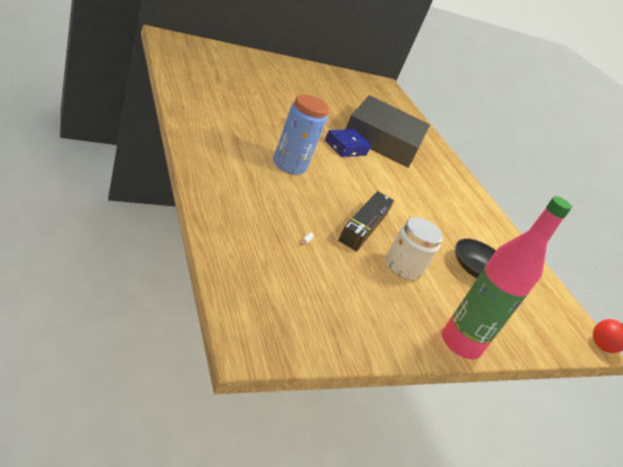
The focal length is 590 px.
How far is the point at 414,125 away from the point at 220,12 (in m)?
0.623

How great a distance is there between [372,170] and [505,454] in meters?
0.909

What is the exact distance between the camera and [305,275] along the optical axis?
1.005m

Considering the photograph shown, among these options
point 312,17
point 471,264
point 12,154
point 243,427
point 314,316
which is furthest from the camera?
point 12,154

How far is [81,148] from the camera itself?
211.0 cm

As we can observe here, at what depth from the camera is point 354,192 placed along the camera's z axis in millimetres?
1283

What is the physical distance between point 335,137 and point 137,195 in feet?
2.784

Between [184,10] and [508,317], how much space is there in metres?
1.195

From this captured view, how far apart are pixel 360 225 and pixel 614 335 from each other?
51.0 centimetres

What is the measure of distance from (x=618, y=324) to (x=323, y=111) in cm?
69.0

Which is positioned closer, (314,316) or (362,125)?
(314,316)

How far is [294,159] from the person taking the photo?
1222 mm

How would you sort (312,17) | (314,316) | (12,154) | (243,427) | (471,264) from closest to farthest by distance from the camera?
(314,316) → (471,264) → (243,427) → (312,17) → (12,154)

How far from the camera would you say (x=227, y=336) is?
0.842m

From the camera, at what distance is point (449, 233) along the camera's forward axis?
1284 mm

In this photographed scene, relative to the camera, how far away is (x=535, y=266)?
87.2 centimetres

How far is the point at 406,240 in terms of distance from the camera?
105.6cm

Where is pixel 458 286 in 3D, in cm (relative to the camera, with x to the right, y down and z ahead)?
(28.2, 10.2, 113.7)

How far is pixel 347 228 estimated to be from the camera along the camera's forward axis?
1.096m

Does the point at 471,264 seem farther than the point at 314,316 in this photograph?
Yes

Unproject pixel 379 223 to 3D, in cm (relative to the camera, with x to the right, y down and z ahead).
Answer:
(13.7, -2.1, 119.8)

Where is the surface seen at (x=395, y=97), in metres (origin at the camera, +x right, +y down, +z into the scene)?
(0.258, -0.416, 1.819)
